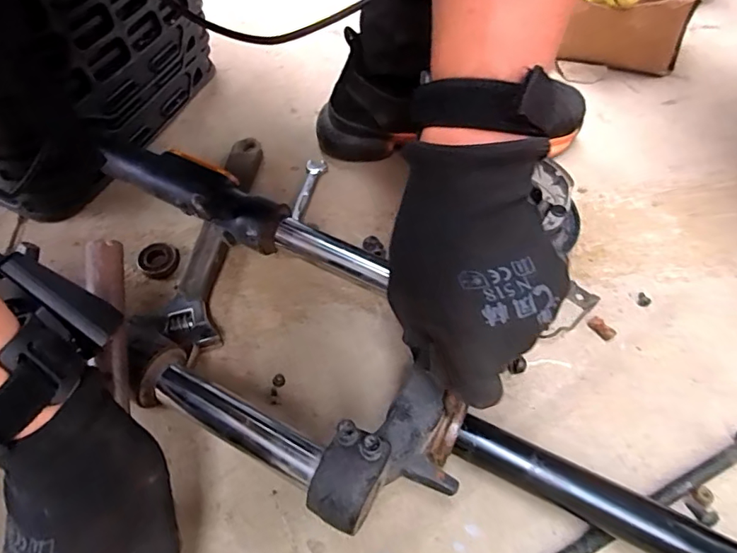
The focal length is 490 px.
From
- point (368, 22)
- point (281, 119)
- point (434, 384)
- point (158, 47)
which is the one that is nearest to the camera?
point (434, 384)

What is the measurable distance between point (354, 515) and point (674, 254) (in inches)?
14.75

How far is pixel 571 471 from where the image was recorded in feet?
1.010

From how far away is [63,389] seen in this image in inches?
8.51

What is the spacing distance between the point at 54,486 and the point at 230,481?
122 mm

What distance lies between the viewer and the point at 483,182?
0.766 ft

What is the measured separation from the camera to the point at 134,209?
45.9 cm

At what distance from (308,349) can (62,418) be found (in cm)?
19.2

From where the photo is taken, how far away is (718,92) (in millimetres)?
631

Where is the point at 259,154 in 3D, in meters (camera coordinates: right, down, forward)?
(-0.117, -0.130, 0.508)

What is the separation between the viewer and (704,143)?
56.5 centimetres

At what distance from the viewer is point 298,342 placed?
388 millimetres

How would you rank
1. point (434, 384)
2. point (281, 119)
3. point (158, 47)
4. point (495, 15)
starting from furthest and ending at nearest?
point (281, 119)
point (158, 47)
point (434, 384)
point (495, 15)

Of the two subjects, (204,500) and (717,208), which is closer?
(204,500)

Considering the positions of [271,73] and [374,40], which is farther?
[271,73]

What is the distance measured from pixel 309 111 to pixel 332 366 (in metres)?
0.340

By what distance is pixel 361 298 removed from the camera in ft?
1.345

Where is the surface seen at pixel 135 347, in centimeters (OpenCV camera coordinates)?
(-15.1, 4.6, 30.7)

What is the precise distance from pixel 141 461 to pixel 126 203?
302 millimetres

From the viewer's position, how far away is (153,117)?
0.522 m

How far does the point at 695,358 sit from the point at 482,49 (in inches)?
12.60

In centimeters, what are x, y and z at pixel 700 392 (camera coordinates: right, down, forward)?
(24.0, 8.3, 38.5)

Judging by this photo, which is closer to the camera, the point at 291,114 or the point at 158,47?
the point at 158,47
